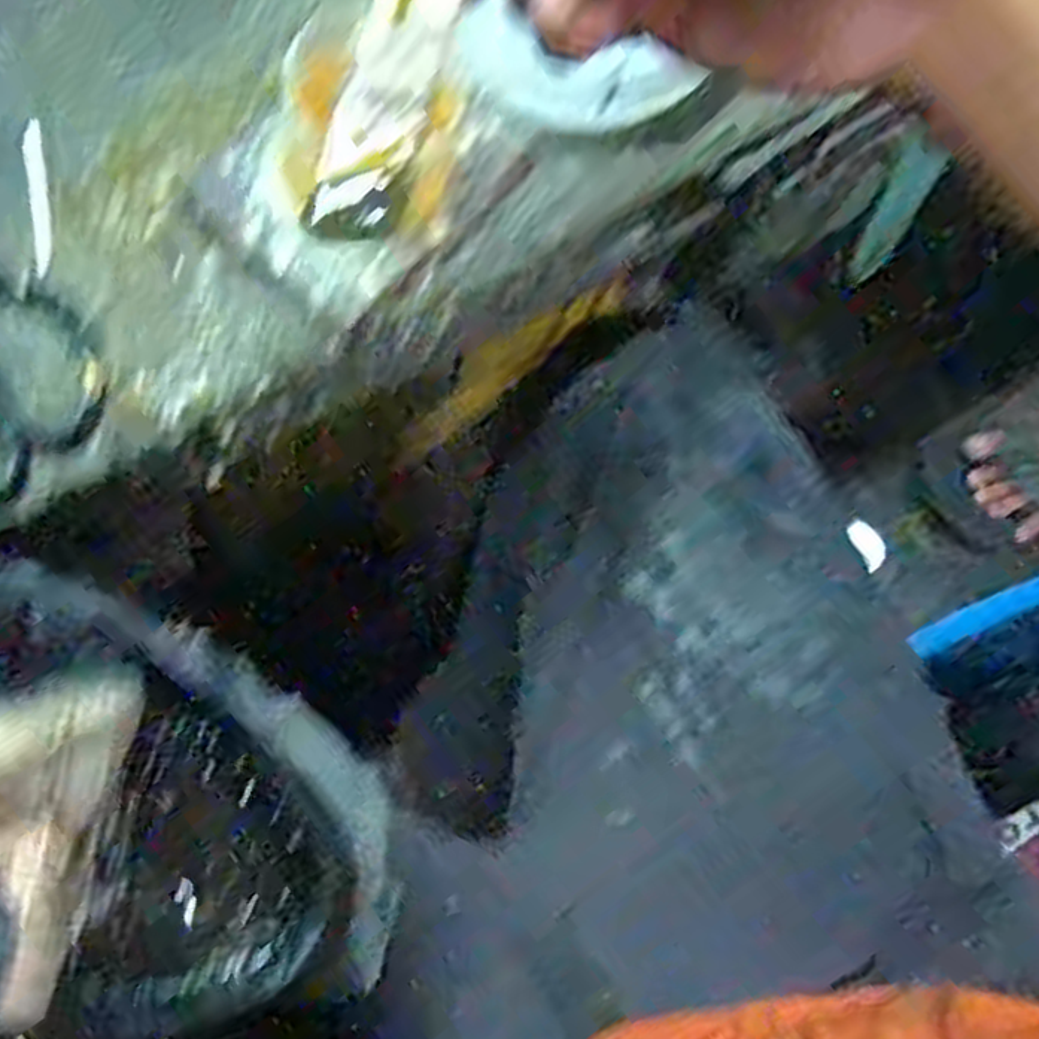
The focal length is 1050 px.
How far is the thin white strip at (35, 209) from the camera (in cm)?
44.3
